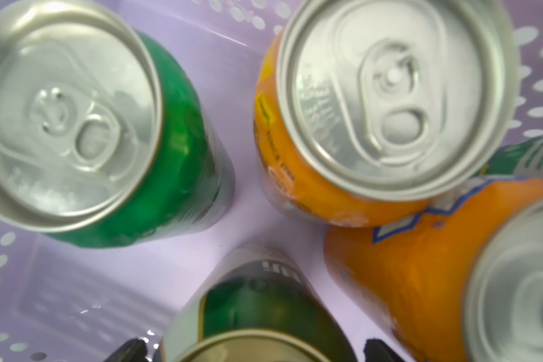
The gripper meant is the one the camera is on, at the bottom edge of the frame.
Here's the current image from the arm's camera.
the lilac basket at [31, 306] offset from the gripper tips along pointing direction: 0.067 m
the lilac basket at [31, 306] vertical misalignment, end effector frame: 0.049 m down
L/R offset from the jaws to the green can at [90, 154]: 0.042 m left
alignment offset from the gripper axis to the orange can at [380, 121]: 0.030 m right, 0.081 m up
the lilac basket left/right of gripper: left
